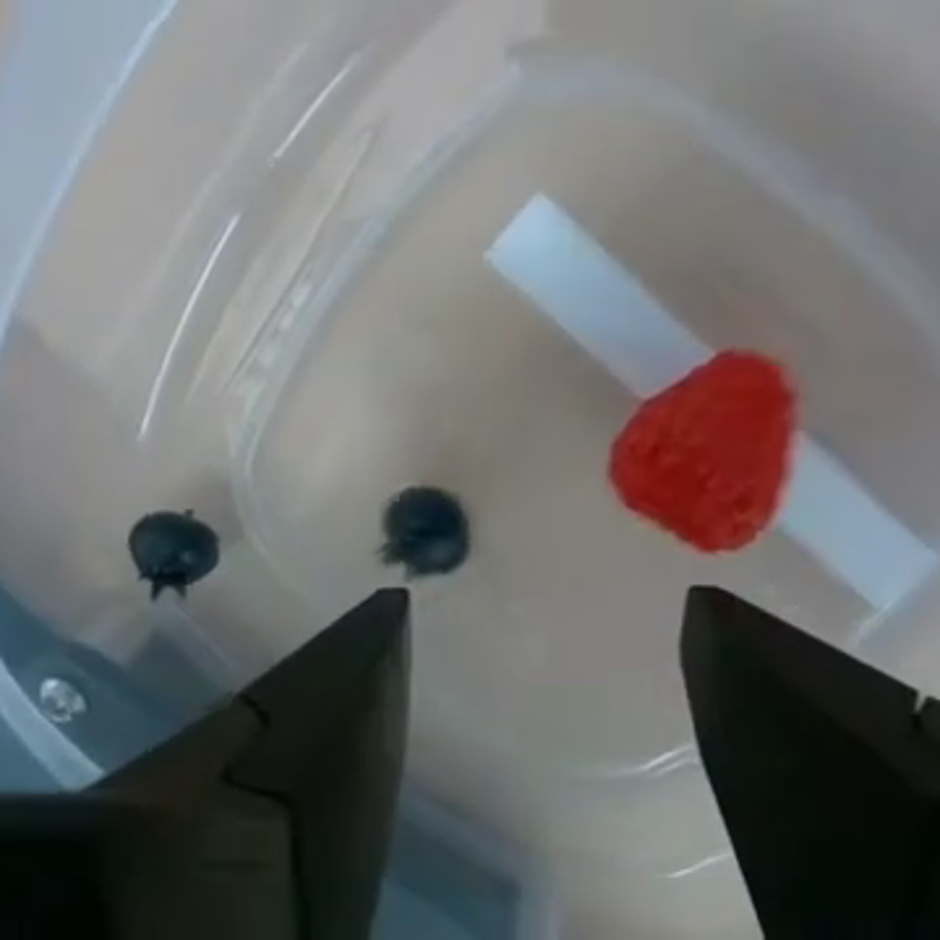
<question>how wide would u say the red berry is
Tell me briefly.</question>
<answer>About 22 mm across.</answer>
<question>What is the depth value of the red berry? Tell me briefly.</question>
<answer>That's 113 mm.</answer>
